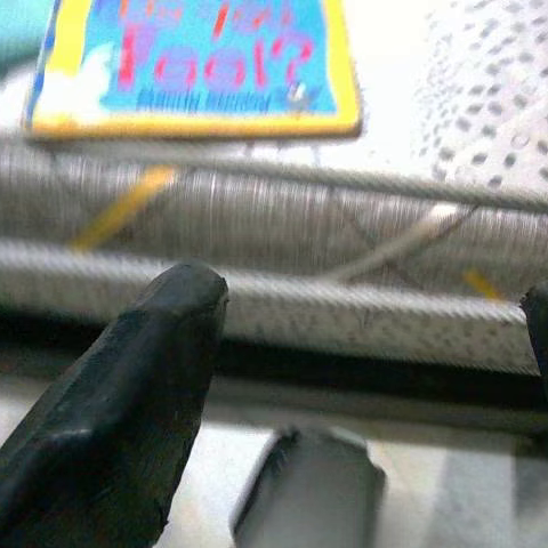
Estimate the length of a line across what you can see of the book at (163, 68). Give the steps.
Real size ≈ 17.4 cm
Edge pixels: (38, 68), (353, 68)
Size in the image = 353 − 38 = 315 px
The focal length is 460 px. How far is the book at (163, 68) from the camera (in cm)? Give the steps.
Distance = focal length × real size / size in the image = 460 × 17.4 / 315 = 25.4 cm
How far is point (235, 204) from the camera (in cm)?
24.6
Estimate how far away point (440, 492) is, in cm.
57.9
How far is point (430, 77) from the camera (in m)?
0.277
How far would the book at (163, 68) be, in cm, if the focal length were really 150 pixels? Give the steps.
Distance = focal length × real size / size in the image = 150 × 17.4 / 315 = 8.3 cm
